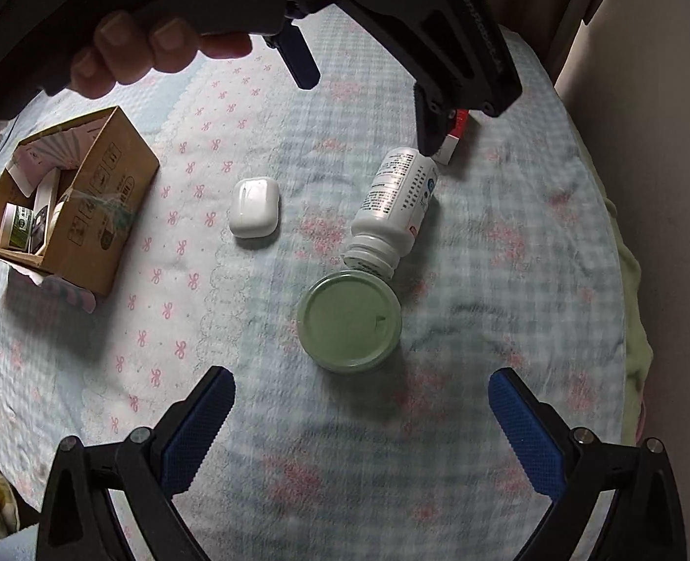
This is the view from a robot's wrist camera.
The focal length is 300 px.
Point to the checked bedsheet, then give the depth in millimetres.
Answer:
(506, 293), 231 millimetres
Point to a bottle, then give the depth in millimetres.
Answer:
(393, 209), 212 millimetres
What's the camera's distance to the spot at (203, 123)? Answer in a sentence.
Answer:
From the look of it, the spot at (203, 123) is 303 millimetres from the camera.
